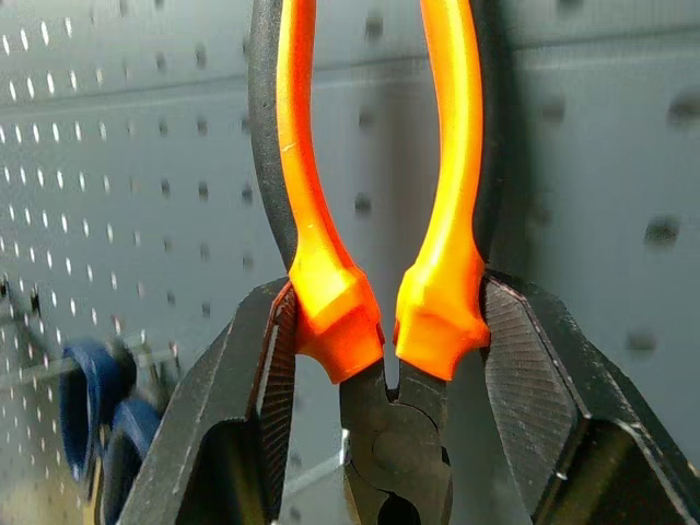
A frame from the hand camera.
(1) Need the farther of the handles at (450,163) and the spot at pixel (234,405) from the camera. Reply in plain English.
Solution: Probably the handles at (450,163).
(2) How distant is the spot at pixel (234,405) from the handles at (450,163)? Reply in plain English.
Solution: Straight line: 59 mm.
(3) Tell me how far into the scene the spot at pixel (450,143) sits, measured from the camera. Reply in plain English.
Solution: About 85 mm.
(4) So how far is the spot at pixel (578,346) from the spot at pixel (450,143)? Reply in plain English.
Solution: I get 43 mm.
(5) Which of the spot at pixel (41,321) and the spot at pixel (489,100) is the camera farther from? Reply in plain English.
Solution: The spot at pixel (41,321), by depth.
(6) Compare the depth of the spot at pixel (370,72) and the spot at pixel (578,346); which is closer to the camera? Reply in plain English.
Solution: The spot at pixel (578,346) is the nearer one.
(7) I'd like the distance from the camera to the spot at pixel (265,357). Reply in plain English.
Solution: I'd say 70 mm.
